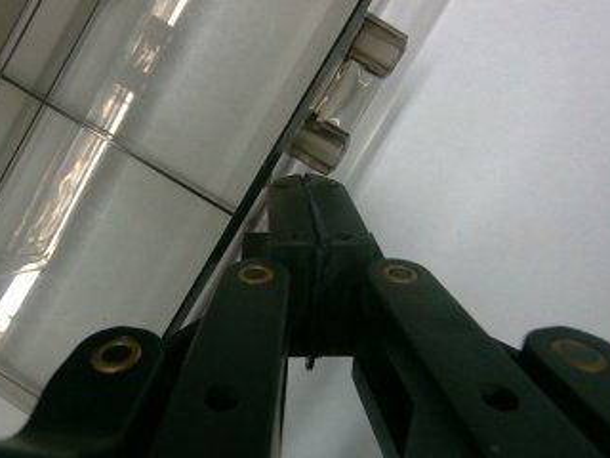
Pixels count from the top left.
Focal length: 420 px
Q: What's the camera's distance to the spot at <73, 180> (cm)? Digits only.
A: 11.5
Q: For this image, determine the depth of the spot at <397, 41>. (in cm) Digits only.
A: 9.4
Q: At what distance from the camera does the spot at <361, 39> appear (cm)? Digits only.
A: 9.4
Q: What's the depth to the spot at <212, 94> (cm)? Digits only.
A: 11.4
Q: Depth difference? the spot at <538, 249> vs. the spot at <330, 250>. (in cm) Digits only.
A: 3.3
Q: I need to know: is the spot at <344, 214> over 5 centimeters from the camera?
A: Yes
